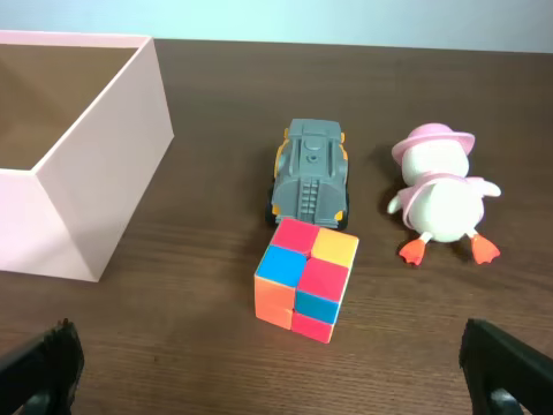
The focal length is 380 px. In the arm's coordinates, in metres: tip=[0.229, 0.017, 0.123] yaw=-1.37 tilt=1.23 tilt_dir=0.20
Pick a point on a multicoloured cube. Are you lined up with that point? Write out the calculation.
Multicoloured cube: pixel (302, 276)
Going straight down, the gripper lands: below the picture
Offset right in the picture ≈ 0.021 m
Offset up in the picture ≈ 0.079 m
Picture right, in the arm's axes = (cos(yaw), sin(yaw)) = (cos(-1.37), sin(-1.37)) = (0.199, -0.980)
Picture up, in the arm's axes = (-sin(yaw), cos(yaw)) = (0.980, 0.199)
Move = offset right × picture right + offset up × picture up = 0.021 × (0.199, -0.980) + 0.079 × (0.980, 0.199) = (0.082, -0.005) m
Goal = tip + move = (0.229, 0.017) + (0.082, -0.005) = (0.311, 0.012) m
Distance to move = √(0.082² + (-0.005)²) = 0.082 m
Lined up (within 0.02 m)? 0.082 ≥ 0.02, so no
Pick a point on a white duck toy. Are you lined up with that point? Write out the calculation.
White duck toy: pixel (440, 202)
Going straight down, the gripper lands: below the picture
Offset right in the picture ≈ 0.127 m
Offset up in the picture ≈ 0.151 m
Picture right, in the arm's axes = (cos(yaw), sin(yaw)) = (cos(-1.37), sin(-1.37)) = (0.199, -0.980)
Picture up, in the arm's axes = (-sin(yaw), cos(yaw)) = (0.980, 0.199)
Move = offset right × picture right + offset up × picture up = 0.127 × (0.199, -0.980) + 0.151 × (0.980, 0.199) = (0.173, -0.094) m
Goal = tip + move = (0.229, 0.017) + (0.173, -0.094) = (0.402, -0.077) m
Distance to move = √(0.173² + (-0.094)²) = 0.197 m
Lined up (within 0.02 m)? 0.197 ≥ 0.02, so no
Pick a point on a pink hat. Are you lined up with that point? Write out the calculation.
Pink hat: pixel (432, 131)
Going straight down, the gripper lands: below the picture
Offset right in the picture ≈ 0.140 m
Offset up in the picture ≈ 0.221 m
Picture right, in the arm's axes = (cos(yaw), sin(yaw)) = (cos(-1.37), sin(-1.37)) = (0.199, -0.980)
Picture up, in the arm's axes = (-sin(yaw), cos(yaw)) = (0.980, 0.199)
Move = offset right × picture right + offset up × picture up = 0.140 × (0.199, -0.980) + 0.221 × (0.980, 0.199) = (0.244, -0.093) m
Goal = tip + move = (0.229, 0.017) + (0.244, -0.093) = (0.473, -0.076) m
Distance to move = √(0.244² + (-0.093)²) = 0.261 m
Lined up (within 0.02 m)? 0.261 ≥ 0.02, so no
